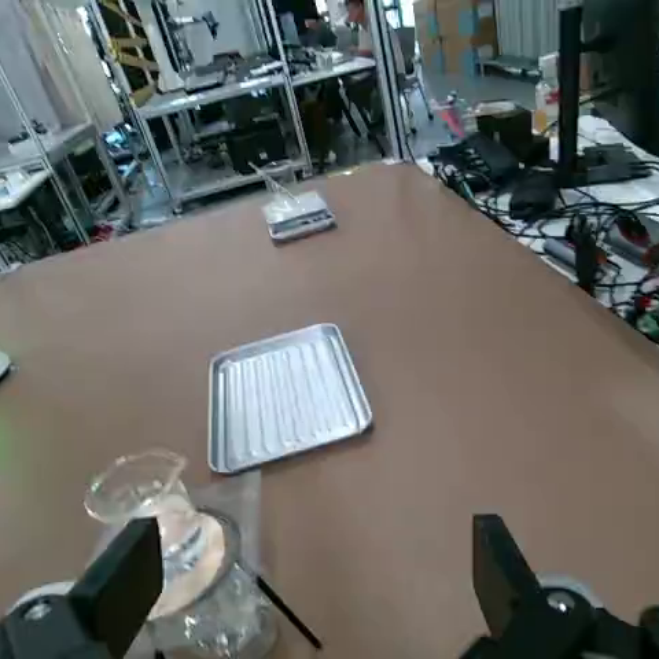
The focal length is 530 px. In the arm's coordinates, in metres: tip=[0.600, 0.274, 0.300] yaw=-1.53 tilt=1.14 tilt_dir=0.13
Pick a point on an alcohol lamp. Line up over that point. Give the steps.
Alcohol lamp: at (217, 625)
Where the gripper would land: below the picture
Error right in the picture: about -0.144 m
Error up in the picture: about 0.120 m
Picture right, in the arm's axes = (cos(yaw), sin(yaw)) = (cos(-1.53), sin(-1.53)) = (0.041, -0.999)
Picture up, in the arm's axes = (-sin(yaw), cos(yaw)) = (0.999, 0.041)
Move = error right * picture right + error up * picture up = -0.144 * (0.041, -0.999) + 0.120 * (0.999, 0.041) = (0.114, 0.149) m
Goal = tip + move = (0.600, 0.274) + (0.114, 0.149) = (0.714, 0.423) m
Length of the move = sqrt(0.114^2 + 0.149^2) = 0.188 m
Lined up before the move (within 0.02 m)? 0.188 >= 0.02, so no
